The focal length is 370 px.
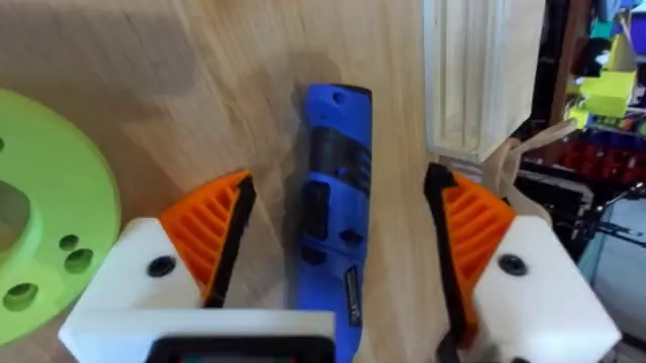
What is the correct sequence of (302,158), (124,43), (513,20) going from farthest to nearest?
1. (513,20)
2. (302,158)
3. (124,43)

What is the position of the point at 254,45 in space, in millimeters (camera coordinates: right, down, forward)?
(-39, -70, 198)

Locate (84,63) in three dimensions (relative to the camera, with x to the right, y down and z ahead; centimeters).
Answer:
(-9.6, -4.5, 14.6)

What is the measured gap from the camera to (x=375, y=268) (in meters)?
0.33

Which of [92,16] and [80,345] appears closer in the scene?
[80,345]

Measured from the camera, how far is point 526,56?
0.34 m

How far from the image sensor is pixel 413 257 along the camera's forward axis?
1.245ft

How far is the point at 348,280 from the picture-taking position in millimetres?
229

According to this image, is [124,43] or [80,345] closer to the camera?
[80,345]

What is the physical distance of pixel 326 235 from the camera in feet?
0.72

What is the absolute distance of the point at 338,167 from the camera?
0.703 ft

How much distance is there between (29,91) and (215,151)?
0.08m

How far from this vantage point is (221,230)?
14.2cm

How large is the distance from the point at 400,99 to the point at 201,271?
0.753 feet

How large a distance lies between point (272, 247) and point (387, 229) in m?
0.13

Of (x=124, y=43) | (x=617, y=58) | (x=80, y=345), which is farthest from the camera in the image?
(x=617, y=58)

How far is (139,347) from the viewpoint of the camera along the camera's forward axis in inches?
3.84

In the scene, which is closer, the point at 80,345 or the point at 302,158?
the point at 80,345

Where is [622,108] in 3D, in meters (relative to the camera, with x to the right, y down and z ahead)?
(0.938, -0.218, 1.172)

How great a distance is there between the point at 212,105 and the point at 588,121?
143.6cm

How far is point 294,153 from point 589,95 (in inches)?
51.53

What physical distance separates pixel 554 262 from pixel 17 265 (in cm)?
17.8

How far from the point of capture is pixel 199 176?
19.2 centimetres
